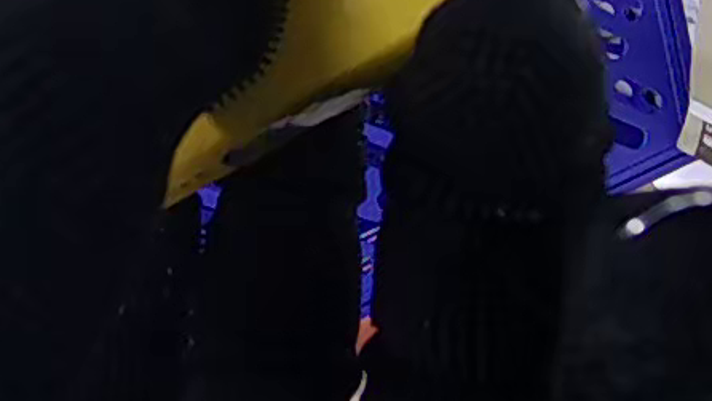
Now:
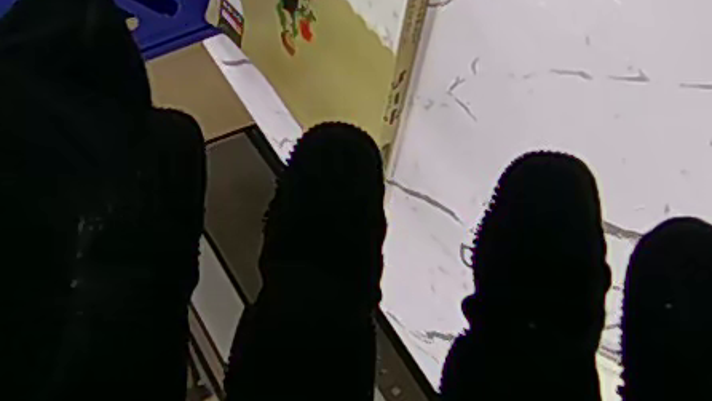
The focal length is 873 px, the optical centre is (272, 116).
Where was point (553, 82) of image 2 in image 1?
out of view
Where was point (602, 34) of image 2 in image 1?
out of view
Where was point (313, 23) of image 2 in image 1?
out of view
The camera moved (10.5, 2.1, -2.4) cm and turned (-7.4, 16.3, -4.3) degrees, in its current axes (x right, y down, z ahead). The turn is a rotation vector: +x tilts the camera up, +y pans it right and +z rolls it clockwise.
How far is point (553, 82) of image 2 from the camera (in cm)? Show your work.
Match in image 1: out of view, so can't triangulate
Estimated depth ≈ 25.8 cm
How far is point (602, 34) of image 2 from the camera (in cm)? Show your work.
Match in image 1: out of view, so can't triangulate
Estimated depth ≈ 23.2 cm
